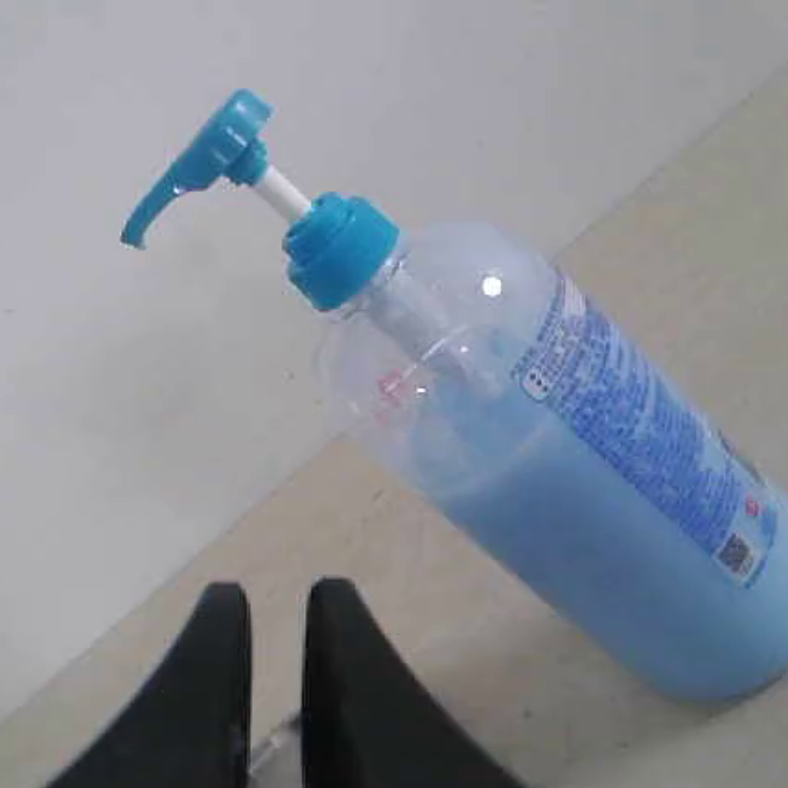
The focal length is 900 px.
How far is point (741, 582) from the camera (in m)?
0.29
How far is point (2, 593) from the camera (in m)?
0.84
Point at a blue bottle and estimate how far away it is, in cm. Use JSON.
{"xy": [475, 369], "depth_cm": 26.1}
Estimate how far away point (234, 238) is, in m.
0.65
